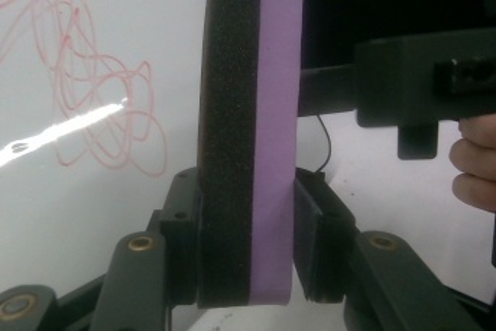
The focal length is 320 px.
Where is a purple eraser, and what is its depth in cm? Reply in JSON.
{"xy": [252, 145], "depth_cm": 8.2}
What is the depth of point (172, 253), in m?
0.07
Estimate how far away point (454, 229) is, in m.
0.28
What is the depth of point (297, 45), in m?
0.08
